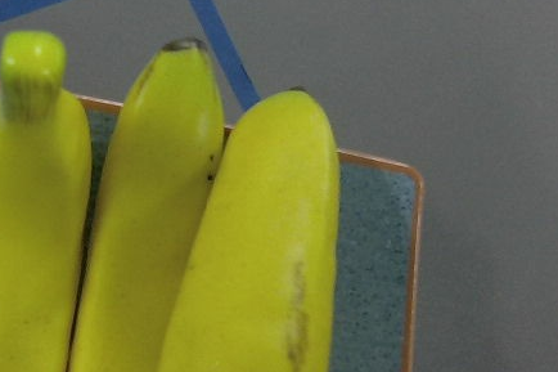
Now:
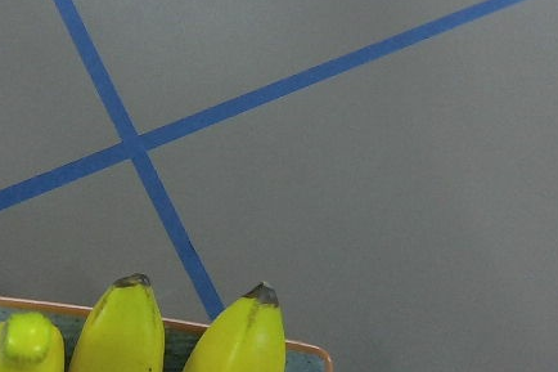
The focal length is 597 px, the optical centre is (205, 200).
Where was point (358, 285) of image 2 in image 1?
[441, 127]
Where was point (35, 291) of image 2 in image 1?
hidden
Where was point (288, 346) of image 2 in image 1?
[370, 166]
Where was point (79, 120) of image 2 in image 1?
out of view
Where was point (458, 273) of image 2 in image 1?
out of view
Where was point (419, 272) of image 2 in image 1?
[515, 116]
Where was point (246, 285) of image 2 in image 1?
hidden
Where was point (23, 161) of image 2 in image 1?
out of view
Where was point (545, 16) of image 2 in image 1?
out of view
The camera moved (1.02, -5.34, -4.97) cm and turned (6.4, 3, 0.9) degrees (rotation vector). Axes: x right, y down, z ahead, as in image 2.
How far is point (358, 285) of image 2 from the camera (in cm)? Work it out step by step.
Same point in image 1: (441, 127)
Lens distortion: small
With the camera's turn undone = (441, 127) rotated by (-6.4, -3, -0.9) degrees = (403, 191)
Parallax in y = 191 - 285 = -94 px
Pixels from centre = 191 - 200 = -9 px
Depth = (focal length * move down - pixels from centre * move ahead) / parallax = (597 * (-5.34) - (-9) * (-4.97)) / (-94) = (-3187.98 - 44.73) / (-94) = -3232.71 / (-94) = 34.4 cm
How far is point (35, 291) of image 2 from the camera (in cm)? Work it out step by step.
Same point in image 1: hidden, so can't triangulate
Estimated depth: about 30.2 cm
